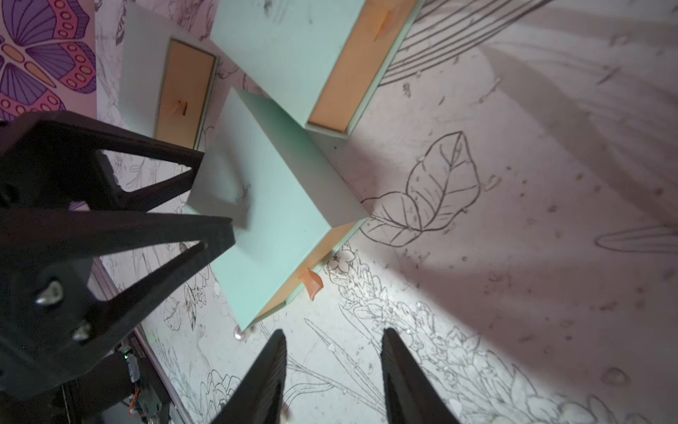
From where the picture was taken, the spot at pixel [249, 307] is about 0.13 m away.
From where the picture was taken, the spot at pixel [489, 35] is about 0.09 m away.
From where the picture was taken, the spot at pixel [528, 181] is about 0.09 m away.
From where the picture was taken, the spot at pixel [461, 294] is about 0.10 m away.
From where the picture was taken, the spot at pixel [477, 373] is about 0.10 m away.
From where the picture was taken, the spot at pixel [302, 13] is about 0.10 m away.
